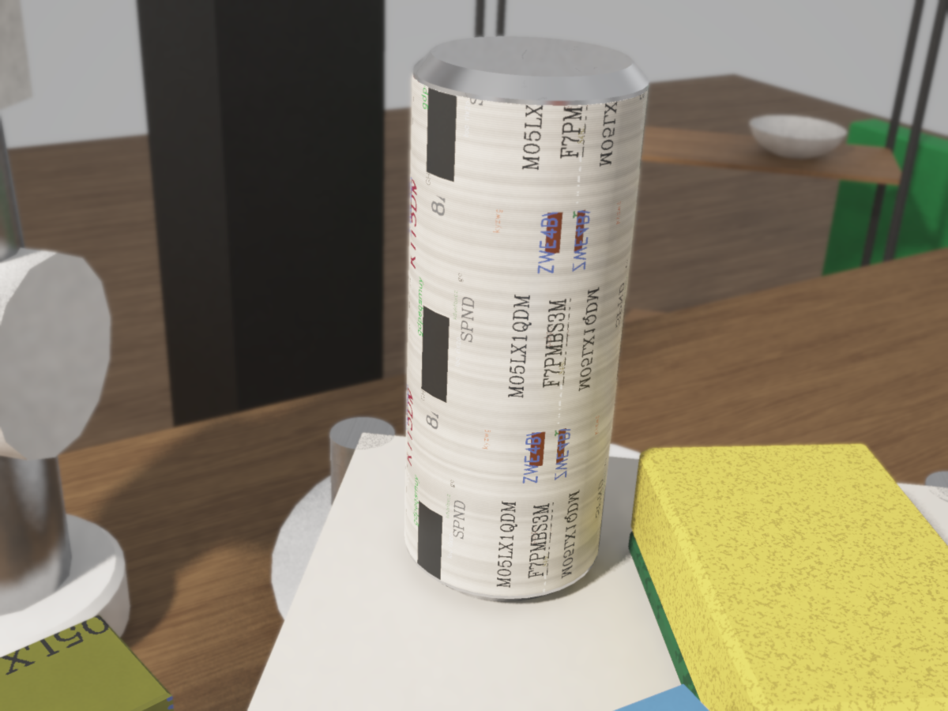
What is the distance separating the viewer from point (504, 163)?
0.769ft

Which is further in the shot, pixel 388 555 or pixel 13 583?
pixel 13 583

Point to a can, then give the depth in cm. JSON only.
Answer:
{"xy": [516, 305], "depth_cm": 24.8}

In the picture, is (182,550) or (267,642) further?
(182,550)

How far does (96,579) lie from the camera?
1.792 feet

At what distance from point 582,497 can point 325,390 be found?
1855 mm

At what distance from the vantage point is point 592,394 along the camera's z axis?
0.872ft

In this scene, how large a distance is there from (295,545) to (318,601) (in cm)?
32.4

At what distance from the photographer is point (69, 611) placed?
524 millimetres

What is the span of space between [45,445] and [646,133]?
1.23m

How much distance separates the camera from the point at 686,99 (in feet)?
18.50

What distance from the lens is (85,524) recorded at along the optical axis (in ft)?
1.93

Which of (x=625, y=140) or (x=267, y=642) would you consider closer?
(x=625, y=140)

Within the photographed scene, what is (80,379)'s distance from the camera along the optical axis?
0.51 meters

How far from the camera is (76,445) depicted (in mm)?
2423

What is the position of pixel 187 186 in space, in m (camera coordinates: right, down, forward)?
(-0.515, -0.303, 2.015)

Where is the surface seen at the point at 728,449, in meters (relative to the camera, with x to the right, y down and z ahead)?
(0.068, 0.025, 0.298)

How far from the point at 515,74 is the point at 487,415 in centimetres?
7.8
